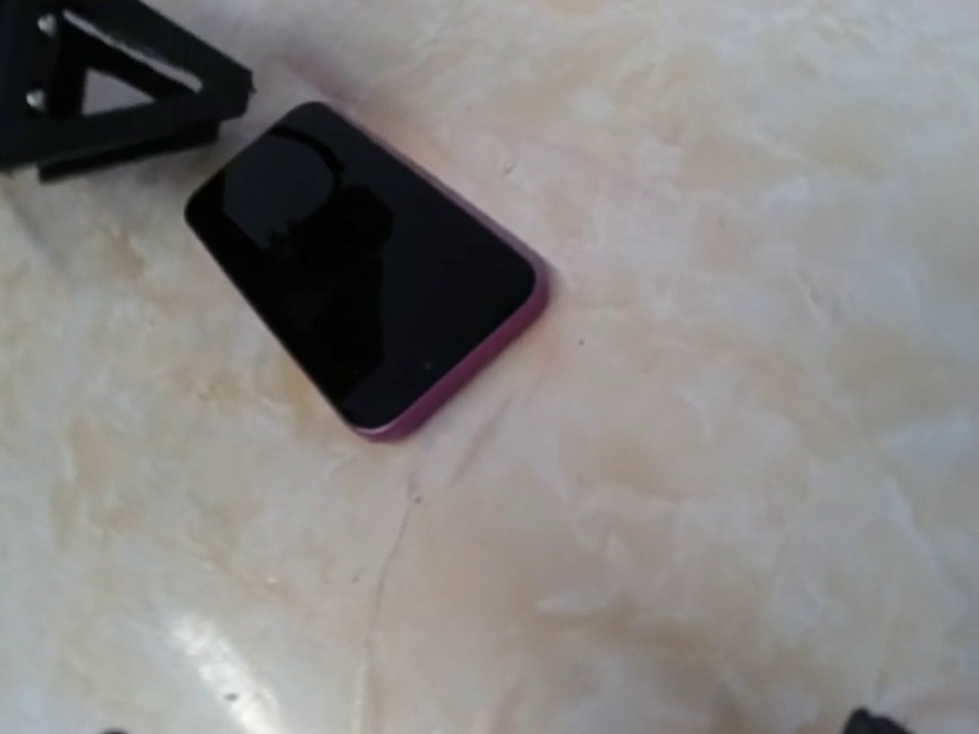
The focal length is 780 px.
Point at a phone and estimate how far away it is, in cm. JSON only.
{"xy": [383, 282], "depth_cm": 23.9}
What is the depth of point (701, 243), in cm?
22.1
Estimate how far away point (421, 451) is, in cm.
21.8
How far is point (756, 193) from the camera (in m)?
0.223
